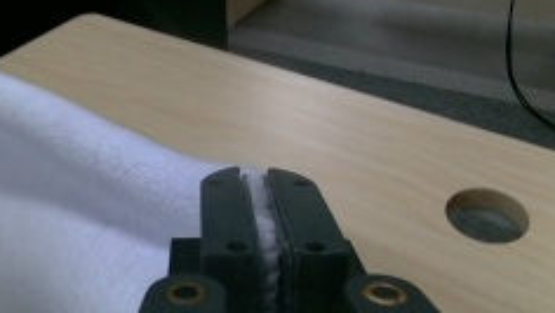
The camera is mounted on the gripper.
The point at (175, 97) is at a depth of 19.3 in.
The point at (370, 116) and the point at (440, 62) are 53.3 in apart.
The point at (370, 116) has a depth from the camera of 17.4 in.
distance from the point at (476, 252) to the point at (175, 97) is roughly 11.7 in
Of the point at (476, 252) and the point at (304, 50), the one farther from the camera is the point at (304, 50).
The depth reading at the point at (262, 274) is 3.1 in.
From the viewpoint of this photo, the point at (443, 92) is 62.3 in away.
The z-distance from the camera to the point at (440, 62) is 66.9 in.
